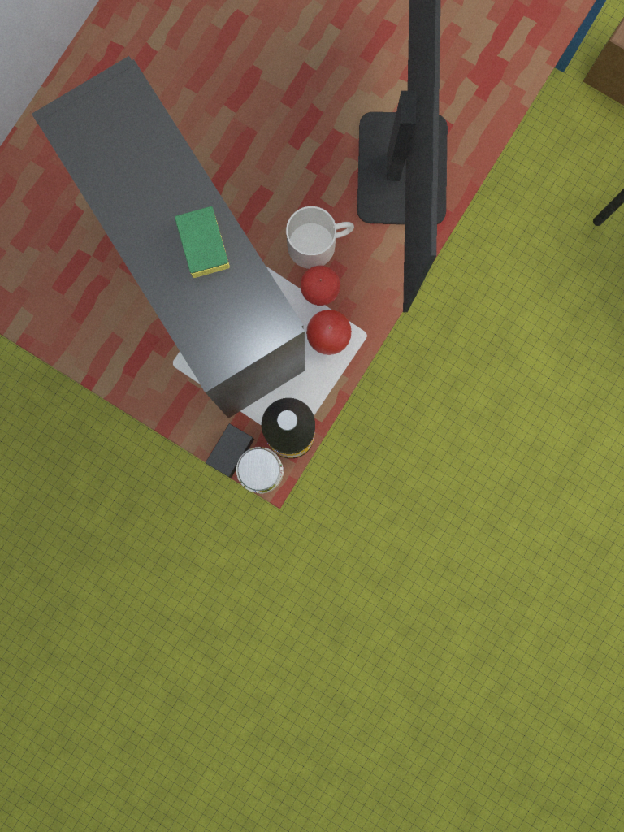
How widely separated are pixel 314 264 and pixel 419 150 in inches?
13.96

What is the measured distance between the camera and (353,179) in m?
1.791

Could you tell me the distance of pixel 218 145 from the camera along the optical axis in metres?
1.796

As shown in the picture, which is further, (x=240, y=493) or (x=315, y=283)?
(x=240, y=493)

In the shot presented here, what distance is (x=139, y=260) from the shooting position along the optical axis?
4.485 ft

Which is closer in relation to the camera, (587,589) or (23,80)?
(23,80)

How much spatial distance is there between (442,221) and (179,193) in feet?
1.983

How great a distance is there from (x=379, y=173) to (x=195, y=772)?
1.710 metres

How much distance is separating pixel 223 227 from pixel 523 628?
168.0cm

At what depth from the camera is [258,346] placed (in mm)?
1355

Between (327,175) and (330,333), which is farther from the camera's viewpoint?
(327,175)

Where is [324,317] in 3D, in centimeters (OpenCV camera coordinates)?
(2.3, -17.9, 169.1)

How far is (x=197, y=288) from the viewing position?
4.473 ft

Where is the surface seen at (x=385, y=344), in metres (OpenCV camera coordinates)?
(0.212, -0.205, 2.687)

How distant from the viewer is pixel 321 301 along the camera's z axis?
171.5 centimetres

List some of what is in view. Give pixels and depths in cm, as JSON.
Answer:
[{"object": "monitor", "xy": [413, 147], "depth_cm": 155.9}, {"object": "jar", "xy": [259, 470], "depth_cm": 163.1}]

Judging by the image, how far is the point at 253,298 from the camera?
1.362 m

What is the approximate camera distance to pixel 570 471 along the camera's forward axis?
2654 mm
